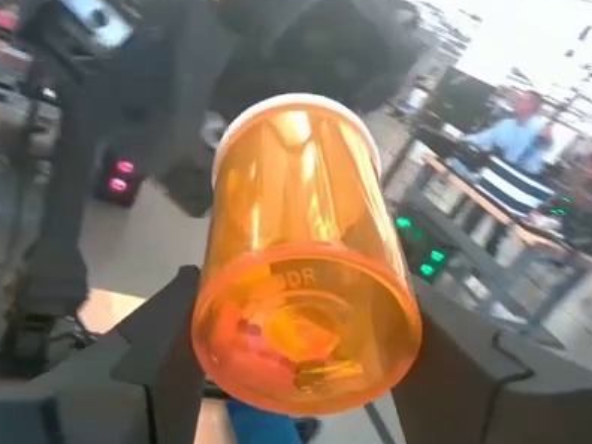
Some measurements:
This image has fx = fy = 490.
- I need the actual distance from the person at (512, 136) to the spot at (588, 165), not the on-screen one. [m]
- about 0.56 meters
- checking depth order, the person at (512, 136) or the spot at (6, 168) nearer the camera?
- the spot at (6, 168)
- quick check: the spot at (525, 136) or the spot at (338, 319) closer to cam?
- the spot at (338, 319)
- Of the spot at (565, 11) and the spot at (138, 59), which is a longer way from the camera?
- the spot at (565, 11)
